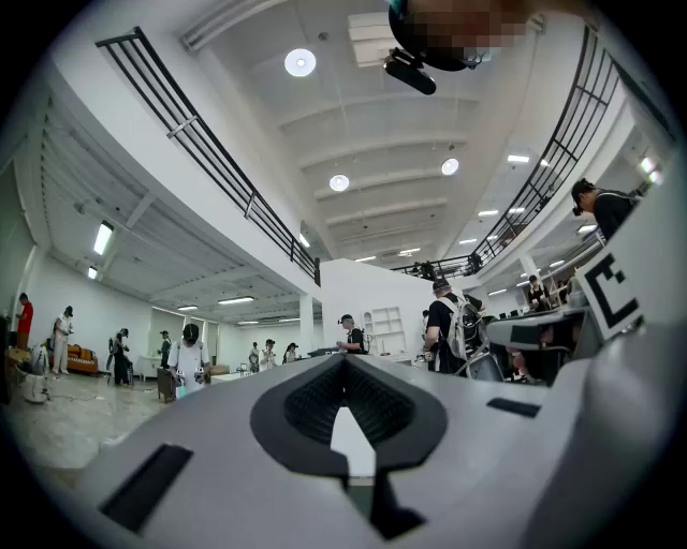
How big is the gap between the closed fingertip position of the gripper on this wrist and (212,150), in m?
3.041

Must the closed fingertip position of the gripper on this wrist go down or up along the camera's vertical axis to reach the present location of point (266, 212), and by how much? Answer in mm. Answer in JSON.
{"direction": "up", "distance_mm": 1367}

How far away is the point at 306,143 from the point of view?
422.1 cm

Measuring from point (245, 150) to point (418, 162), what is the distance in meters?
5.685

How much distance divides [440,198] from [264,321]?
10292 mm

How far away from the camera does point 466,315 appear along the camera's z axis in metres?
1.092

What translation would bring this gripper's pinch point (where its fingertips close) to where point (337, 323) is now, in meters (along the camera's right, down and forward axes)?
(-0.167, 1.364, 4.421)

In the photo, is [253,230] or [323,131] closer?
[253,230]

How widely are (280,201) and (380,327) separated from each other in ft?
14.222

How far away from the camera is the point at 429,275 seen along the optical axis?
650.8 cm

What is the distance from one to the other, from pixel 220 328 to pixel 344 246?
27.151ft

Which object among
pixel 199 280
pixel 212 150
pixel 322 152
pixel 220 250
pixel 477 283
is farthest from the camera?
pixel 477 283

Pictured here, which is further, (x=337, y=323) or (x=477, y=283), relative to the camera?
(x=477, y=283)

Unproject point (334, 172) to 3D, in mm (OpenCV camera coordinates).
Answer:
(-320, -3734, 5360)

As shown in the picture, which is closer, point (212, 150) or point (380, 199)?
point (212, 150)

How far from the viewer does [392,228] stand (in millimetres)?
8378

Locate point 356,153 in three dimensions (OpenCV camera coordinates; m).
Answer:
(0.467, -4.096, 4.774)

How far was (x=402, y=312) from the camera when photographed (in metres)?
4.236

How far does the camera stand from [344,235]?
8.555 meters

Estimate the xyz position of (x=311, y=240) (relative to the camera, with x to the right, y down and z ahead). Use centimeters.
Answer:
(-150.3, -160.1, 762.0)

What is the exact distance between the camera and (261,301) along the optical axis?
4.980m

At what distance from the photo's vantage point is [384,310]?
14.295 ft

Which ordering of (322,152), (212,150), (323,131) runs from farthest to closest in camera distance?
(322,152), (323,131), (212,150)

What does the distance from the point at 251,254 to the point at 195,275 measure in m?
2.115

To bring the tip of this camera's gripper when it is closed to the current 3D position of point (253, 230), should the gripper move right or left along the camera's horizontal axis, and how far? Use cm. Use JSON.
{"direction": "left", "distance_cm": 141.0}

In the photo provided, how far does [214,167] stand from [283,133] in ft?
11.335

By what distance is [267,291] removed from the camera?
14.194 feet
